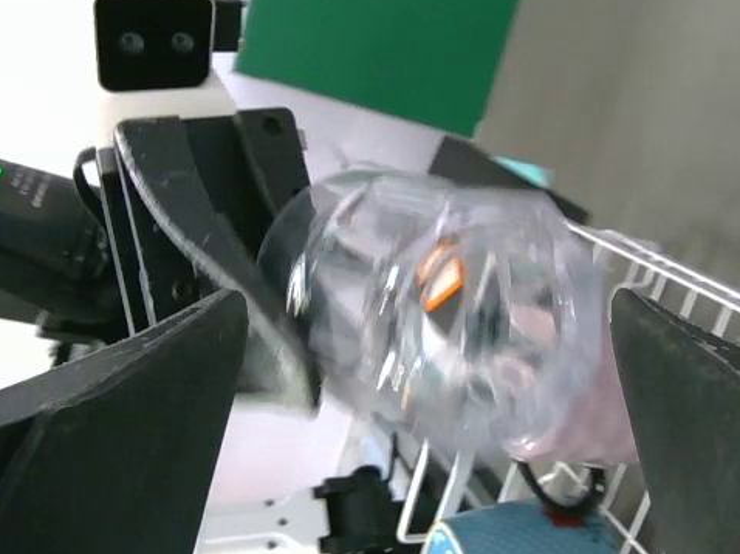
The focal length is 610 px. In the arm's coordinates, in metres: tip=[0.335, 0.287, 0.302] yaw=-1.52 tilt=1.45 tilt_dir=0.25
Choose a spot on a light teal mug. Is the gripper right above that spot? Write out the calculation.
Light teal mug: pixel (508, 542)
Spot straight below the gripper: (429, 300)
Offset right in the image ≈ -0.204 m (measured in the arm's xy plane; from this camera angle, the point appears right of the landing spot)
Offset up in the image ≈ -0.061 m
Image right, in the arm's axes = (cos(yaw), sin(yaw)) = (cos(-1.52), sin(-1.52)) = (0.051, -0.999)
Image up, in the arm's axes = (-sin(yaw), cos(yaw)) = (0.999, 0.051)
Move = offset right · image right + offset up · image up = -0.204 · (0.051, -0.999) + (-0.061) · (0.999, 0.051) = (-0.071, 0.201) m
Target = tip + move = (0.335, 0.287) + (-0.071, 0.201) = (0.264, 0.488) m
Distance to move = √((-0.071)² + 0.201²) = 0.213 m
Lined up (within 0.02 m)? 0.213 ≥ 0.02, so no
